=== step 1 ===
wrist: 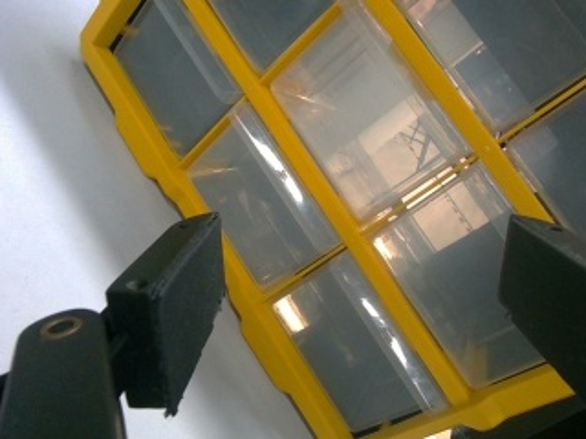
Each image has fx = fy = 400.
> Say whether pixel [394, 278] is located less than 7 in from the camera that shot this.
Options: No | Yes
No
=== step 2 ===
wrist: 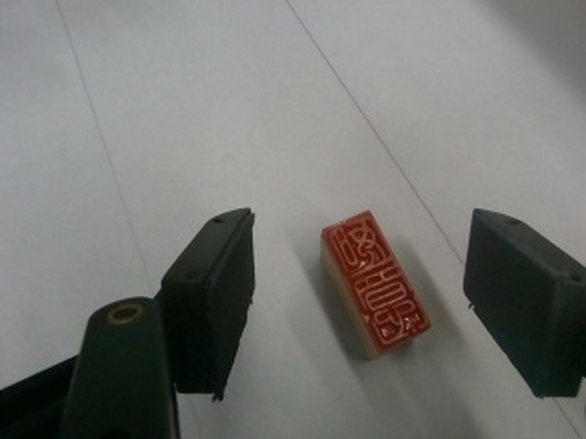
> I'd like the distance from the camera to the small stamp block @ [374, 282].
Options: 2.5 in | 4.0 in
4.0 in
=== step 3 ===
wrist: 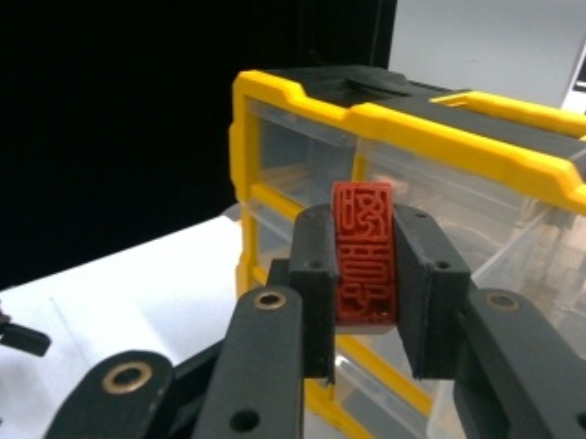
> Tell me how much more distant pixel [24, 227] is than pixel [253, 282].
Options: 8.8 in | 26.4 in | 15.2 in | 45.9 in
26.4 in
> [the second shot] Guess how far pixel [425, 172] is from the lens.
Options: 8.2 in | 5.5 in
5.5 in
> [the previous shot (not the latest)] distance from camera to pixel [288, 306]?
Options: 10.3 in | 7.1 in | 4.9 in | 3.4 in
4.9 in
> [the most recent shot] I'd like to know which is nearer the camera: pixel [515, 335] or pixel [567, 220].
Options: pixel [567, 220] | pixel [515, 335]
pixel [515, 335]
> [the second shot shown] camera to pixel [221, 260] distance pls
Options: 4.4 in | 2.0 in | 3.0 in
3.0 in
